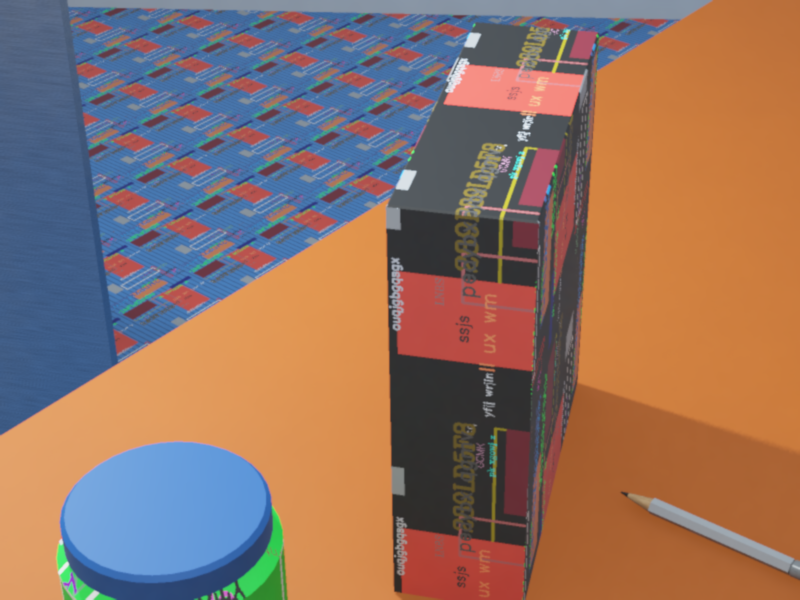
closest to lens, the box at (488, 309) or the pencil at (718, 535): The box
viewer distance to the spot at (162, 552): 58.0 cm
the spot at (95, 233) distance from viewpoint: 145.2 cm
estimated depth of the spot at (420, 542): 70.6 cm
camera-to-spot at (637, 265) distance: 96.1 cm
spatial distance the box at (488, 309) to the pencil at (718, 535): 20.1 cm
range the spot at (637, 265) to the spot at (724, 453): 18.4 cm
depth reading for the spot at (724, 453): 80.9 cm
